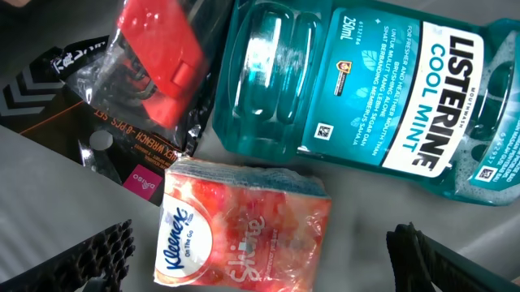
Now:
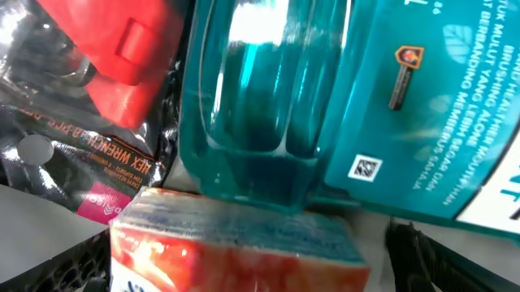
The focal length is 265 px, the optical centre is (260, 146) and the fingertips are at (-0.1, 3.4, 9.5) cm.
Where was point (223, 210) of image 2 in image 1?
[233, 170]
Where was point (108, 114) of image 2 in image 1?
[155, 118]
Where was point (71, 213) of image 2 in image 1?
[120, 186]
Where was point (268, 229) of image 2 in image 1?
[266, 180]
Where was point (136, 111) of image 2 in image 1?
[174, 116]
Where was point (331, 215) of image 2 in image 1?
[309, 175]
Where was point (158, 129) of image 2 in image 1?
[186, 129]
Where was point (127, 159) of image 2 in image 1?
[161, 150]
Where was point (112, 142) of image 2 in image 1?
[153, 138]
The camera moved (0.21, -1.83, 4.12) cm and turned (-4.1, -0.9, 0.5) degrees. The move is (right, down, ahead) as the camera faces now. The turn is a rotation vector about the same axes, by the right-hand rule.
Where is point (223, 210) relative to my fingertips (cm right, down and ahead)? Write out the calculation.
Match in image 1: (233, 170)
Lens distortion: small
Without the rotation = (233, 170) rotated by (4.1, 0.9, -0.5) degrees = (237, 151)
Disparity in y = 151 - 210 = -59 px
Pixels from centre = 151 - 146 = 5 px
Depth = (focal length · move down - pixels from centre · move ahead) / disparity = (265 · (-1.83) - 5 · 4.12) / (-59) = (-484.95 - 20.6) / (-59) = -505.55 / (-59) = 8.6 cm
Right of the camera = (x - centre x) · depth / focal length = (223 - 260) · 8.6 / 265 = -1.2 cm
Down from the camera = (y - centre y) · depth / focal length = (210 - 146) · 8.6 / 265 = 2.1 cm
Offset = (right, down, depth) - fingertips = (-1.2, 2.1, 8.6) - (-0.1, 3.4, 9.5) = (-1.1, -1.3, -0.9) cm
Would the fingertips close on that exact spot? maybe
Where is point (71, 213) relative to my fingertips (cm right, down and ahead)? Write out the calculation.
Match in image 1: (120, 186)
Lens distortion: small
Without the rotation = (120, 186) rotated by (4.1, 0.9, -0.5) degrees = (127, 168)
Disparity in x = 127 - 71 = 56 px
Pixels from centre = 127 - 260 = -133 px
Depth = (focal length · move right - pixels from centre · move ahead) / disparity = (265 · 0.21 - (-133) · 4.12) / 56 = (55.65 - (-547.96)) / 56 = 603.61 / 56 = 10.8 cm
Right of the camera = (x - centre x) · depth / focal length = (71 - 260) · 10.8 / 265 = -7.7 cm
Down from the camera = (y - centre y) · depth / focal length = (213 - 146) · 10.8 / 265 = 2.7 cm
Offset = (right, down, depth) - fingertips = (-7.7, 2.7, 10.8) - (-0.1, 3.4, 9.5) = (-7.6, -0.7, 1.3) cm
Would the fingertips close on that exact spot? no
